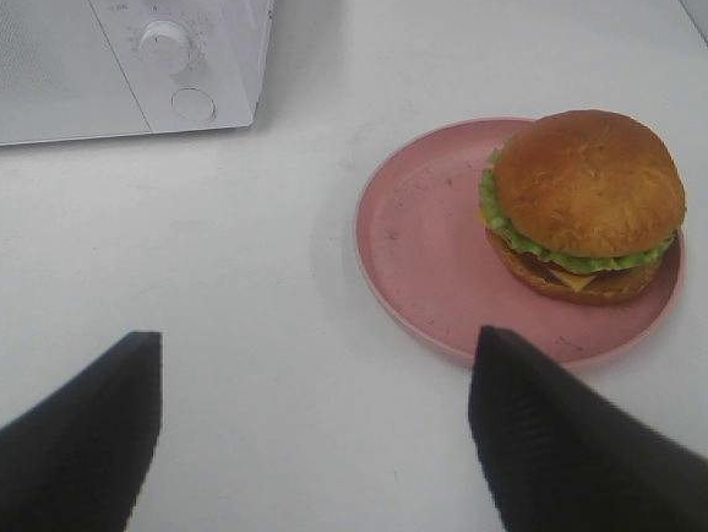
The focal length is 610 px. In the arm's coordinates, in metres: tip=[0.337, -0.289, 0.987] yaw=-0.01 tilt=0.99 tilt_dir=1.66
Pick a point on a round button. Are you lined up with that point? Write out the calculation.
Round button: at (191, 103)
Where the gripper would land, going straight down: below the image
Error right in the image ≈ -0.131 m
Error up in the image ≈ 0.328 m
Image right, in the arm's axes = (cos(yaw), sin(yaw)) = (cos(-0.01), sin(-0.01)) = (1.000, -0.010)
Image up, in the arm's axes = (-sin(yaw), cos(yaw)) = (0.010, 1.000)
Move = error right * image right + error up * image up = -0.131 * (1.000, -0.010) + 0.328 * (0.010, 1.000) = (-0.128, 0.329) m
Goal = tip + move = (0.337, -0.289) + (-0.128, 0.329) = (0.209, 0.040) m
Length of the move = sqrt((-0.128)^2 + 0.329^2) = 0.353 m
Lined up (within 0.02 m)? 0.353 >= 0.02, so no
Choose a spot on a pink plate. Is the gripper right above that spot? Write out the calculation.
Pink plate: at (431, 267)
Where the gripper would land, going straight down: below the image
Error right in the image ≈ 0.049 m
Error up in the image ≈ 0.171 m
Image right, in the arm's axes = (cos(yaw), sin(yaw)) = (cos(-0.01), sin(-0.01)) = (1.000, -0.010)
Image up, in the arm's axes = (-sin(yaw), cos(yaw)) = (0.010, 1.000)
Move = error right * image right + error up * image up = 0.049 * (1.000, -0.010) + 0.171 * (0.010, 1.000) = (0.051, 0.171) m
Goal = tip + move = (0.337, -0.289) + (0.051, 0.171) = (0.388, -0.118) m
Length of the move = sqrt(0.051^2 + 0.171^2) = 0.178 m
Lined up (within 0.02 m)? 0.178 >= 0.02, so no
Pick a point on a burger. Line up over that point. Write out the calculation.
Burger: at (583, 201)
Where the gripper would land, going straight down: below the image
Error right in the image ≈ 0.125 m
Error up in the image ≈ 0.154 m
Image right, in the arm's axes = (cos(yaw), sin(yaw)) = (cos(-0.01), sin(-0.01)) = (1.000, -0.010)
Image up, in the arm's axes = (-sin(yaw), cos(yaw)) = (0.010, 1.000)
Move = error right * image right + error up * image up = 0.125 * (1.000, -0.010) + 0.154 * (0.010, 1.000) = (0.127, 0.153) m
Goal = tip + move = (0.337, -0.289) + (0.127, 0.153) = (0.464, -0.136) m
Length of the move = sqrt(0.127^2 + 0.153^2) = 0.199 m
Lined up to begin with (within 0.02 m)? 0.199 >= 0.02, so no
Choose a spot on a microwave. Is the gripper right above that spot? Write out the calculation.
Microwave: at (55, 42)
Where the gripper would land, going straight down: below the image
Error right in the image ≈ -0.218 m
Error up in the image ≈ 0.337 m
Image right, in the arm's axes = (cos(yaw), sin(yaw)) = (cos(-0.01), sin(-0.01)) = (1.000, -0.010)
Image up, in the arm's axes = (-sin(yaw), cos(yaw)) = (0.010, 1.000)
Move = error right * image right + error up * image up = -0.218 * (1.000, -0.010) + 0.337 * (0.010, 1.000) = (-0.215, 0.339) m
Goal = tip + move = (0.337, -0.289) + (-0.215, 0.339) = (0.122, 0.050) m
Length of the move = sqrt((-0.215)^2 + 0.339^2) = 0.401 m
Lined up (within 0.02 m)? 0.401 >= 0.02, so no
